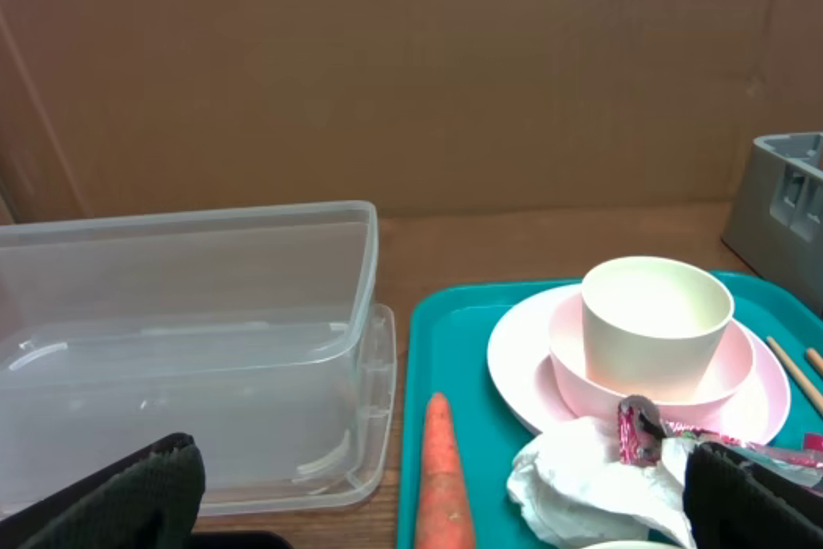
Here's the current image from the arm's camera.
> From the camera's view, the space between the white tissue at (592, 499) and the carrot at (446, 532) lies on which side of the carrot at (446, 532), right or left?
right
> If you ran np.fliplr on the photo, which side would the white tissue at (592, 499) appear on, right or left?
left
